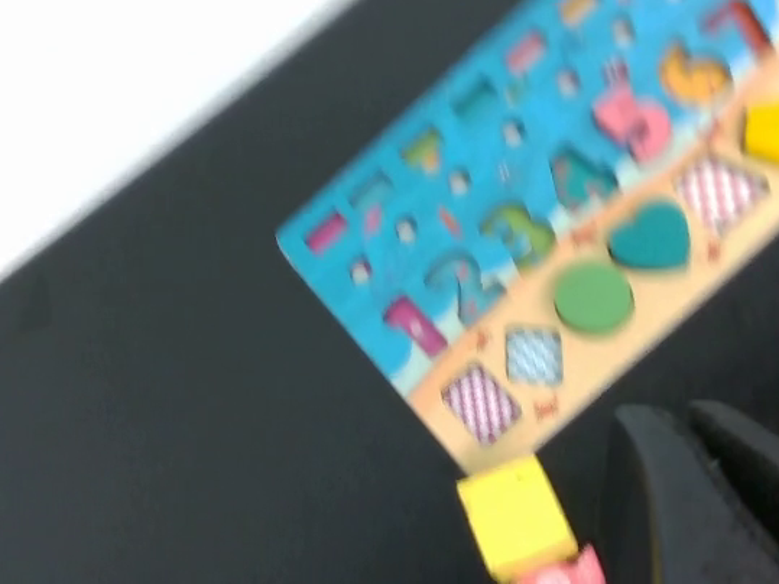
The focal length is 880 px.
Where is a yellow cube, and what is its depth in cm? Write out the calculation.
Location: (516, 516)
Edges: (474, 536), (558, 501)
Span in the image = sqrt((558 - 474)**2 + (536 - 501)**2) = 91 px
True span ~ 3.7 cm
Depth = focal length * true span / span in the image = 880 * 3.7 / 91 = 35.8 cm
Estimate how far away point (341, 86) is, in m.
0.561
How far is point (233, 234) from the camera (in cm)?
53.1
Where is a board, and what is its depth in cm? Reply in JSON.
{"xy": [451, 187], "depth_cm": 49.5}
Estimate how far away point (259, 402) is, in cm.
46.7
